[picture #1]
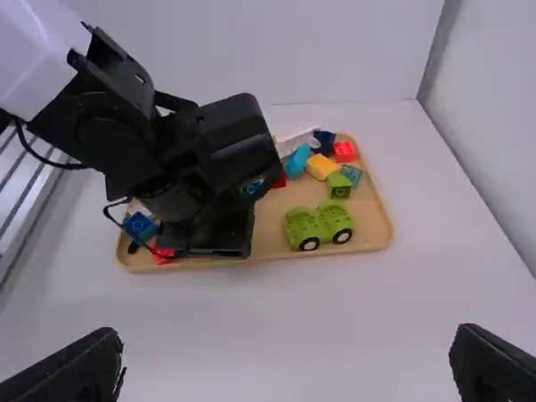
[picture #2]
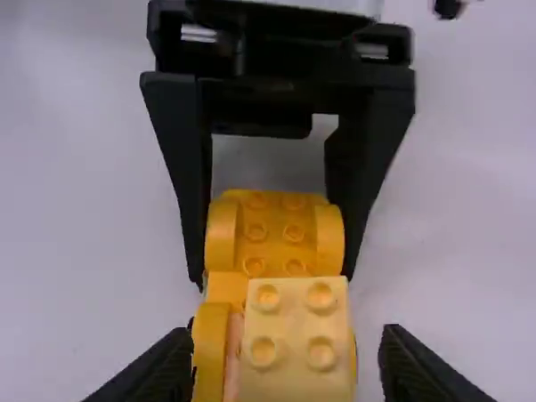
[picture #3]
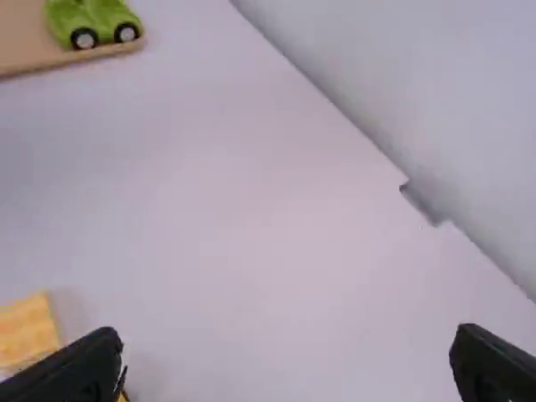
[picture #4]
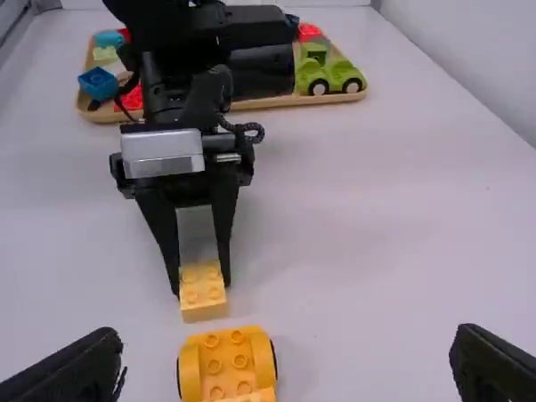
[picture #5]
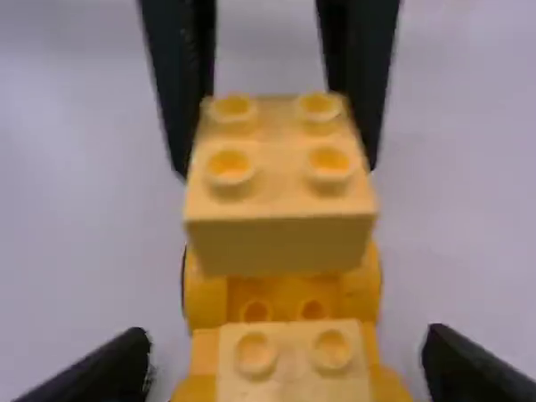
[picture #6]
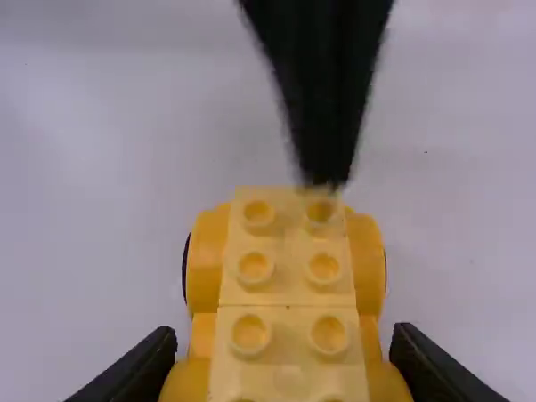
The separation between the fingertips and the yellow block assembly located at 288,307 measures 2.4 cm.
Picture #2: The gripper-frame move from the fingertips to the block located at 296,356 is 0.2 cm right, 0.9 cm down and 0.5 cm forward.
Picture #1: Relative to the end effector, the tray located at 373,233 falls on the right.
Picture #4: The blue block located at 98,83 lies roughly 44.0 cm from the fingertips.
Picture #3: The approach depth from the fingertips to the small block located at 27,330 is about 10.2 cm.
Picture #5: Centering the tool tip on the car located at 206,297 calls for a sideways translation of 2.0 cm left.
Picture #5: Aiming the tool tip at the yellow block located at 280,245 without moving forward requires 0.2 cm left and 4.1 cm up.
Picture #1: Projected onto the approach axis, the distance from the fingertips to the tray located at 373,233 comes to 36.9 cm.
